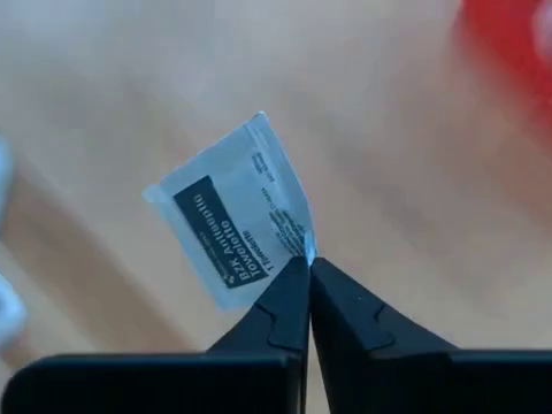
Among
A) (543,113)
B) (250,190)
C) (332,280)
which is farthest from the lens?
(543,113)

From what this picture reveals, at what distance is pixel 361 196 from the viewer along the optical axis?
20.0cm

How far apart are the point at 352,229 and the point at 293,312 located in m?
0.135

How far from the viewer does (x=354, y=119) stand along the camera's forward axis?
199 millimetres

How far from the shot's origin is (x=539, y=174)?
19.3 cm

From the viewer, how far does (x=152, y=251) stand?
0.654 ft

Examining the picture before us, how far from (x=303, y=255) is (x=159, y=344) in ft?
0.426

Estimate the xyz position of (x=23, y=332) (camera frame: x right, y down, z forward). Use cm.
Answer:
(-13.7, 6.8, 20.1)

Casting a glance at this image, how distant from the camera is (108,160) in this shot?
0.196 m

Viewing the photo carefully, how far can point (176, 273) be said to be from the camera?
0.653 ft

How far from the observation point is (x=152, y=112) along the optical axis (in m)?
0.195

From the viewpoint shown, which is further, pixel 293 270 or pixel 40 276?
pixel 40 276

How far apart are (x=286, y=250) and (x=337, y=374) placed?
4.2 centimetres

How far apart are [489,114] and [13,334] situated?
0.281 metres

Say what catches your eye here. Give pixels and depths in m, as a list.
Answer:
- packet (234, 231): 0.113 m

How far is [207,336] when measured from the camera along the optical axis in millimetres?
200

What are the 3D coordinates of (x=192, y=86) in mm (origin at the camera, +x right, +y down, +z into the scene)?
(-44, -64, 199)

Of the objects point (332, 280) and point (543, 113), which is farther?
point (543, 113)
